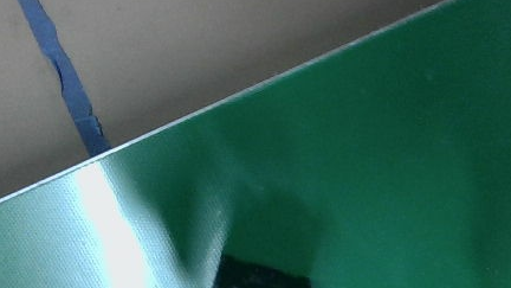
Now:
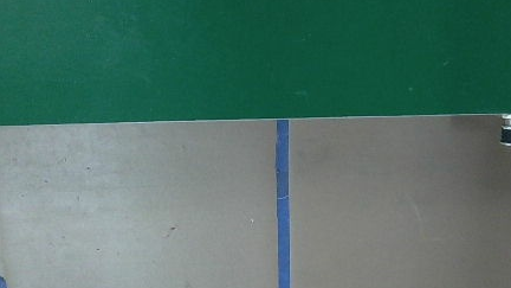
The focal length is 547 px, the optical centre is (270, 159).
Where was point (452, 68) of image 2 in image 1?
out of view
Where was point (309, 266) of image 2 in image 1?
out of view
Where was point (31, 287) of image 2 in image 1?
out of view
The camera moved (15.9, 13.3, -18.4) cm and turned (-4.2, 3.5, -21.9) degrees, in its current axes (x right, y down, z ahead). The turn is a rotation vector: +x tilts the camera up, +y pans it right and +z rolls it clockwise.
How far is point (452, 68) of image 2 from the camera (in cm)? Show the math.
Same point in image 1: out of view, so can't triangulate
Depth ≈ 36.3 cm
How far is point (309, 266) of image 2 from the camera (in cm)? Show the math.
Same point in image 1: out of view, so can't triangulate
Depth ≈ 46.8 cm
